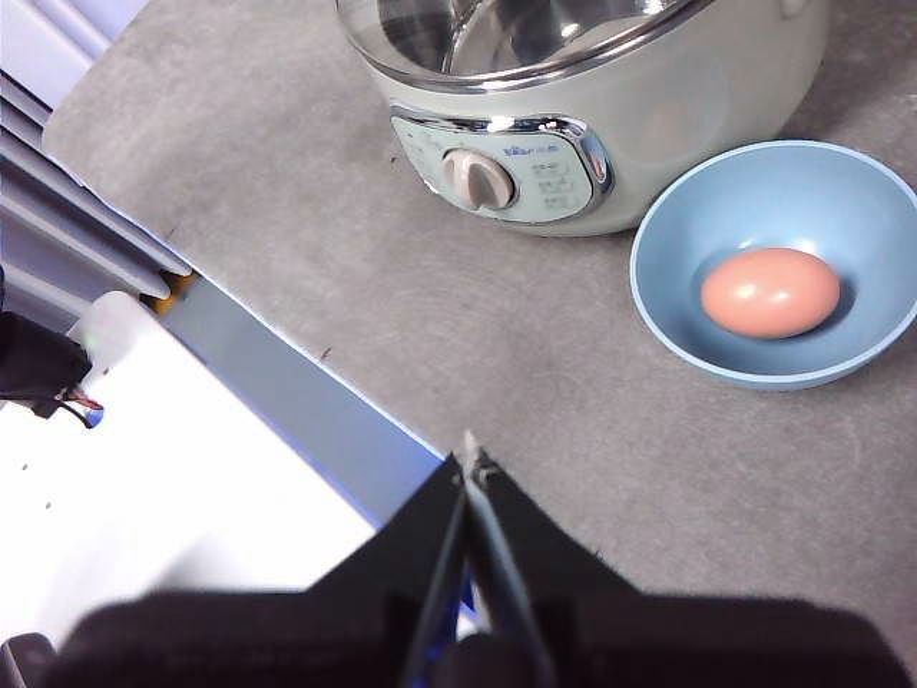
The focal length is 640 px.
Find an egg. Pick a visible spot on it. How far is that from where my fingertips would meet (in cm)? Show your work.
Where the fingertips would meet: at (469, 466), depth ≈ 13.4 cm
Egg: at (765, 293), depth ≈ 29.6 cm
Forward = object depth - fingertip depth = 29.6 - 13.4 = 16.2 cm
Right of the fingertips ≈ 13.5 cm
Down from the fingertips ≈ -4.8 cm
Straight-line distance = √(forward² + right² + down²) = √(16.2² + 13.5² + (-4.8)²) = 21.6 cm
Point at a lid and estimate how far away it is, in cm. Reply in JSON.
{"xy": [431, 43], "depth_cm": 39.4}
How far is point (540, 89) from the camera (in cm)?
27.4
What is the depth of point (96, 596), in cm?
41.2
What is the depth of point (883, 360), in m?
0.299
